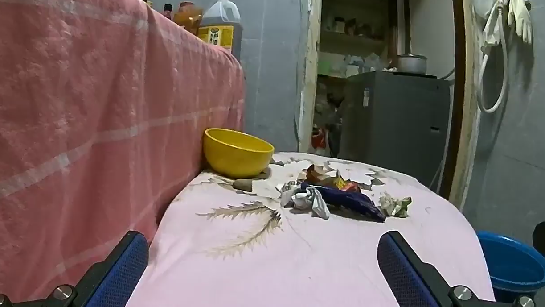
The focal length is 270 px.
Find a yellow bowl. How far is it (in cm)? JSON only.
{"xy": [239, 151], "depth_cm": 46.3}
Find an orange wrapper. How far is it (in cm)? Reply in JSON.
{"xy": [330, 181], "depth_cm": 37.8}
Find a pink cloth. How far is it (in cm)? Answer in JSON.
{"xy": [36, 99], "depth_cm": 12.1}
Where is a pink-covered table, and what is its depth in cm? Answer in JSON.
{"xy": [258, 300], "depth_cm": 19.5}
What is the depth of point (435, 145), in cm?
125.0
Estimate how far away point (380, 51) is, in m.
2.04
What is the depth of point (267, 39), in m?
0.89
